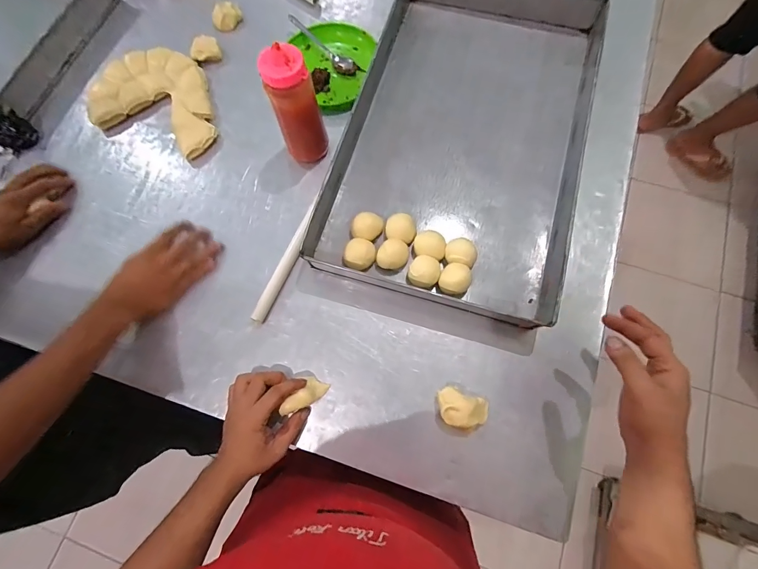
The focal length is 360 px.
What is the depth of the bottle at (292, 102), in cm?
54.7
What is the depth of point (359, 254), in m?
0.536
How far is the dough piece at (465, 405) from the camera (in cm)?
49.9
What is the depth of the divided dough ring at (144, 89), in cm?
65.2
